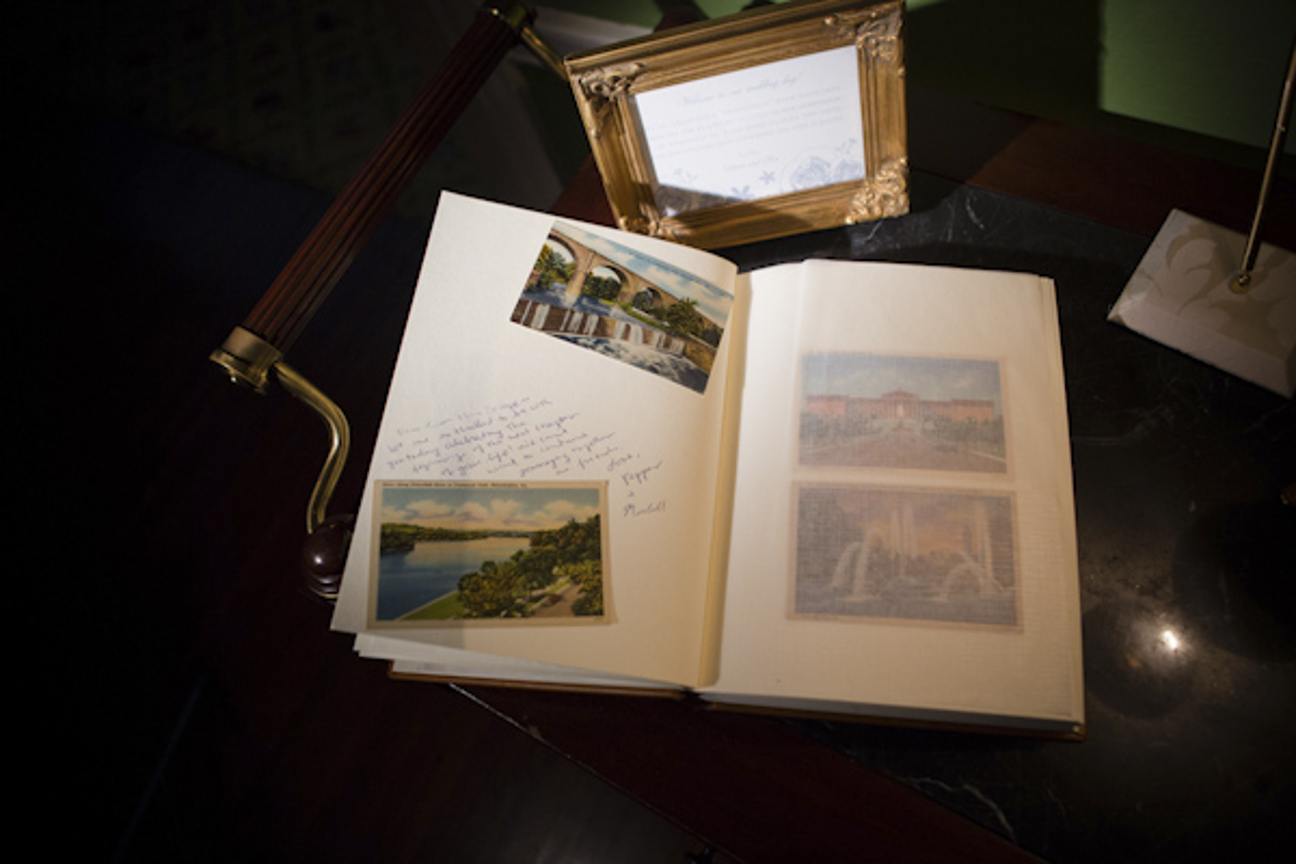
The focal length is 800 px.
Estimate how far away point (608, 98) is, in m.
0.514
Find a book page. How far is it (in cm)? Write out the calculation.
Location: (549, 450)
Edges: (515, 657), (584, 225)
Size in the image = √((584 - 515)² + (657 - 225)²) = 437 px
Actual size ≈ 27.0 cm
Distance = focal length × actual size / size in the image = 800 × 27.0 / 437 = 49.4 cm
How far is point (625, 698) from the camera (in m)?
0.490
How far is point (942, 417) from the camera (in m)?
0.496
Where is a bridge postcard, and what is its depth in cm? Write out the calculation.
Location: (625, 305)
Edges: (532, 268), (718, 344)
Size in the image = √((718 - 532)² + (344 - 268)²) = 201 px
Actual size ≈ 13.3 cm
Distance = focal length × actual size / size in the image = 800 × 13.3 / 201 = 52.9 cm
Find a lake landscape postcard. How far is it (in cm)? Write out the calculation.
Location: (489, 554)
Edges: (374, 556), (605, 549)
Size in the image = √((605 - 374)² + (556 - 549)²) = 231 px
Actual size ≈ 13.7 cm
Distance = focal length × actual size / size in the image = 800 × 13.7 / 231 = 47.4 cm
